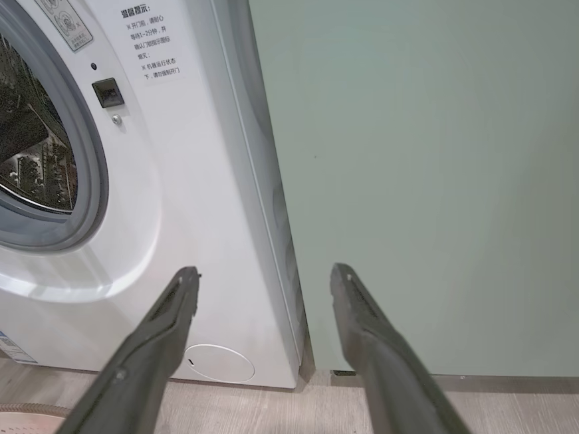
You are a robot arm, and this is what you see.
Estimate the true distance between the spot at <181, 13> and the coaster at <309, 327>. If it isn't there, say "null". null
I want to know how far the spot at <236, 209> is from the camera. about 30.0 centimeters
